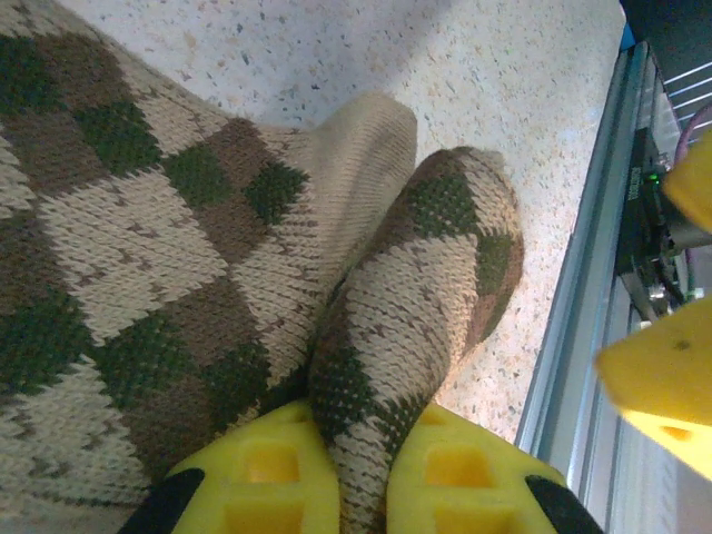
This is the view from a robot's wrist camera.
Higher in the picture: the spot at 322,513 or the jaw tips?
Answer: the jaw tips
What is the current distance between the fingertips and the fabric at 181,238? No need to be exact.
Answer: around 5cm
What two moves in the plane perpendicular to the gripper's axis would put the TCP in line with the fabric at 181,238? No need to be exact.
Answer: 3cm left, 4cm up
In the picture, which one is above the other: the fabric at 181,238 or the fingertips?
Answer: the fabric at 181,238
